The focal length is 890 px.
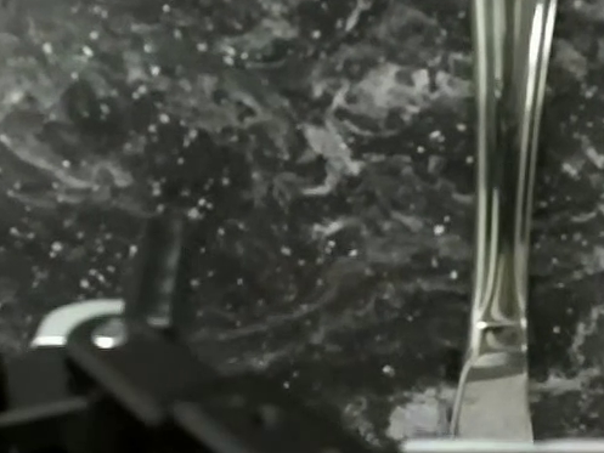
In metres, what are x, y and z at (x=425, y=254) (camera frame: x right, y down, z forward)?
(0.025, 0.006, 0.185)

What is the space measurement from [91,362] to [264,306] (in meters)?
0.07

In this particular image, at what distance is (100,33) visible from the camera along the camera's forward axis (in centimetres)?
16.2

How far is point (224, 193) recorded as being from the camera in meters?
0.17

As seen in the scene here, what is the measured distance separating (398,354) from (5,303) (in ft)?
0.27

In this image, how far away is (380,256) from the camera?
184 mm

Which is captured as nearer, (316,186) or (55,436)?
(55,436)

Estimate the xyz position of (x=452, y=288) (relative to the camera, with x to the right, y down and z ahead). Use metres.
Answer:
(0.031, 0.013, 0.188)

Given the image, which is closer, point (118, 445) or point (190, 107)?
point (118, 445)

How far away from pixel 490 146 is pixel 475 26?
0.02m

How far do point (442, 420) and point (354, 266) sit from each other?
1.62 inches

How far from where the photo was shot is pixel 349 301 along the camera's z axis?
0.18 metres

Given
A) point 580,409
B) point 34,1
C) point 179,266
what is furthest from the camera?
point 580,409

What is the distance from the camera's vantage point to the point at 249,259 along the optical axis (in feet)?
0.59

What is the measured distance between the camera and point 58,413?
0.11 m

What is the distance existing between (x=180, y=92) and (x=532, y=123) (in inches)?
2.73

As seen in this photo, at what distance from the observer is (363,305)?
0.19m

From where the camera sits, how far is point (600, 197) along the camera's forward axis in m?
0.19

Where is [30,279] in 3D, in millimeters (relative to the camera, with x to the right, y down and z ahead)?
(-53, 10, 173)

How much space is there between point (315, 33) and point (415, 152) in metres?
0.03

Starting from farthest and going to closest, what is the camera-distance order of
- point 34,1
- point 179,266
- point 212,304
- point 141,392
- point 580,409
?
point 580,409
point 212,304
point 34,1
point 179,266
point 141,392

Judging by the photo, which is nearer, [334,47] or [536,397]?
[334,47]

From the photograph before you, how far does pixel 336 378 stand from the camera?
19.0 centimetres
